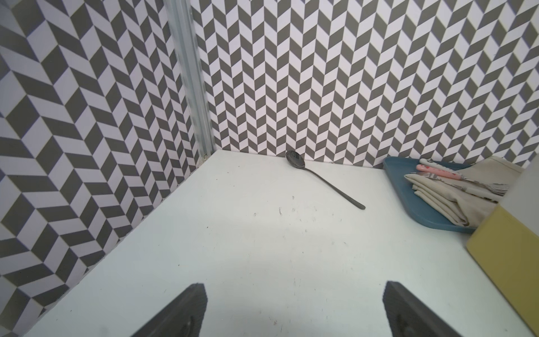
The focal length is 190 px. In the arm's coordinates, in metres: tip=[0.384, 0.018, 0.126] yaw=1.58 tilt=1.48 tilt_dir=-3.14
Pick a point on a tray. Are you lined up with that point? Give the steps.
Tray: at (399, 175)
Going straight down, the gripper lands: below the picture
Error right in the picture ≈ 0.245 m
Error up in the picture ≈ 0.290 m
Picture right, in the arm's axes = (cos(yaw), sin(yaw)) = (cos(1.58), sin(1.58)) = (-0.009, 1.000)
Picture up, in the arm's axes = (-sin(yaw), cos(yaw)) = (-1.000, -0.009)
Move = error right × picture right + error up × picture up = 0.245 × (-0.009, 1.000) + 0.290 × (-1.000, -0.009) = (-0.292, 0.242) m
New position = tip + move = (0.384, 0.018) + (-0.292, 0.242) = (0.092, 0.260) m
Length of the move = √((-0.292)² + 0.242²) = 0.379 m
Lined up (within 0.02 m)? 0.379 ≥ 0.02, so no
